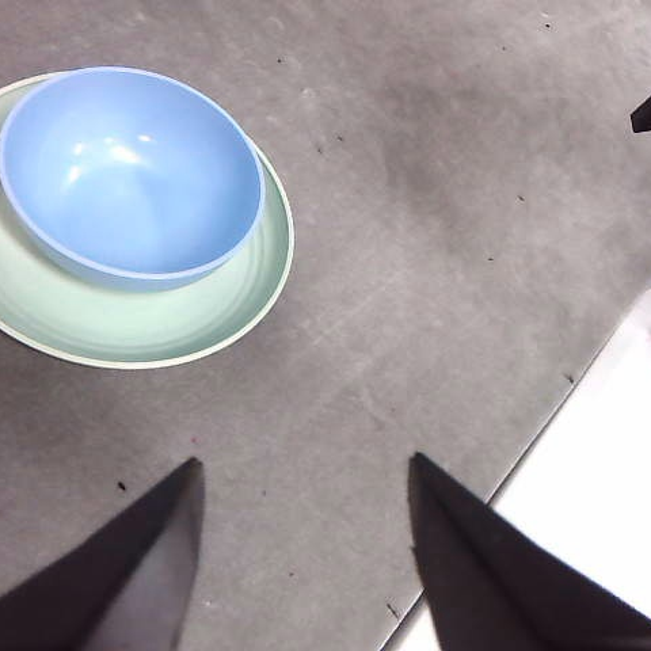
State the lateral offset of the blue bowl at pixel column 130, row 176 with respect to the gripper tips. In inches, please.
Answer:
4.4 in to the left.
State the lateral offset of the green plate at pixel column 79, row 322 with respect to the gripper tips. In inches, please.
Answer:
4.9 in to the left.
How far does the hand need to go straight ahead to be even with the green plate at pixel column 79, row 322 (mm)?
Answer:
207 mm.
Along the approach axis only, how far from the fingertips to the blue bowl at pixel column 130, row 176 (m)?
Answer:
0.289 m.
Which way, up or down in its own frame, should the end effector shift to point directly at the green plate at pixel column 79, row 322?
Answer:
Down.
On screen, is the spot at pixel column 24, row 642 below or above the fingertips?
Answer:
Below.
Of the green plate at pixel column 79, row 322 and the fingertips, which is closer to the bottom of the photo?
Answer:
The fingertips.
